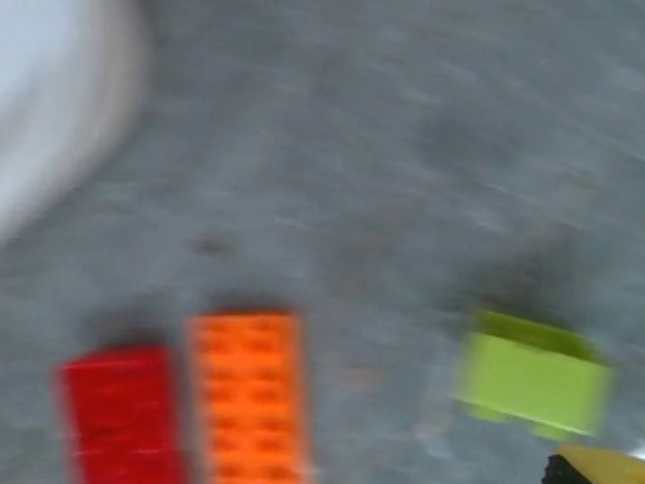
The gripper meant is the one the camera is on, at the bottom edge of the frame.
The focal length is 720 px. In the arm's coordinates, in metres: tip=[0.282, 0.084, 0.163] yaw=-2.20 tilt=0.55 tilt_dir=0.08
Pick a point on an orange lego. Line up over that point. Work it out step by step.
Orange lego: pixel (251, 407)
Where the gripper would land: (397, 301)
Gap right in the image ≈ -0.044 m
Gap up in the image ≈ -0.035 m
Image right, in the arm's axes = (cos(yaw), sin(yaw)) = (cos(-2.20), sin(-2.20)) = (-0.589, -0.808)
Image up, in the arm's axes = (-sin(yaw), cos(yaw)) = (0.808, -0.589)
Move = gap right × image right + gap up × image up = -0.044 × (-0.589, -0.808) + (-0.035) × (0.808, -0.589) = (-0.002, 0.056) m
New position = tip + move = (0.282, 0.084) + (-0.002, 0.056) = (0.280, 0.140) m
Distance to move = √((-0.002)² + 0.056²) = 0.056 m
Already lined up (within 0.02 m)? 0.056 ≥ 0.02, so no
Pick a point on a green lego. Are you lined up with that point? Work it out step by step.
Green lego: pixel (530, 369)
Where the gripper would land: (397, 301)
Gap right in the image ≈ 0.038 m
Gap up in the image ≈ -0.010 m
Image right, in the arm's axes = (cos(yaw), sin(yaw)) = (cos(-2.20), sin(-2.20)) = (-0.589, -0.808)
Image up, in the arm's axes = (-sin(yaw), cos(yaw)) = (0.808, -0.589)
Move = gap right × image right + gap up × image up = 0.038 × (-0.589, -0.808) + (-0.010) × (0.808, -0.589) = (-0.030, -0.025) m
New position = tip + move = (0.282, 0.084) + (-0.030, -0.025) = (0.252, 0.059) m
Distance to move = √((-0.030)² + (-0.025)²) = 0.039 m
Lined up (within 0.02 m)? 0.039 ≥ 0.02, so no
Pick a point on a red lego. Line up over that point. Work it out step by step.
Red lego: pixel (123, 444)
Where the gripper would land: (397, 301)
Gap right in the image ≈ -0.084 m
Gap up in the image ≈ -0.049 m
Image right, in the arm's axes = (cos(yaw), sin(yaw)) = (cos(-2.20), sin(-2.20)) = (-0.589, -0.808)
Image up, in the arm's axes = (-sin(yaw), cos(yaw)) = (0.808, -0.589)
Move = gap right × image right + gap up × image up = -0.084 × (-0.589, -0.808) + (-0.049) × (0.808, -0.589) = (0.010, 0.097) m
New position = tip + move = (0.282, 0.084) + (0.010, 0.097) = (0.292, 0.181) m
Distance to move = √(0.010² + 0.097²) = 0.098 m
Already lined up (within 0.02 m)? 0.098 ≥ 0.02, so no
